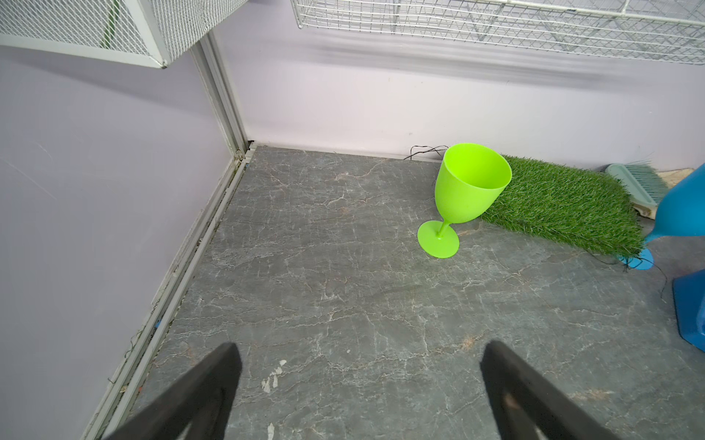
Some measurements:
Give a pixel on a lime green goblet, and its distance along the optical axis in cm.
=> (468, 187), 30cm
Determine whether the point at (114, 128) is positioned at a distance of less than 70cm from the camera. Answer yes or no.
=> yes
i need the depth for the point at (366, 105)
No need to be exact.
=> 52cm
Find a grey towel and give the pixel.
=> no grey towel in this image
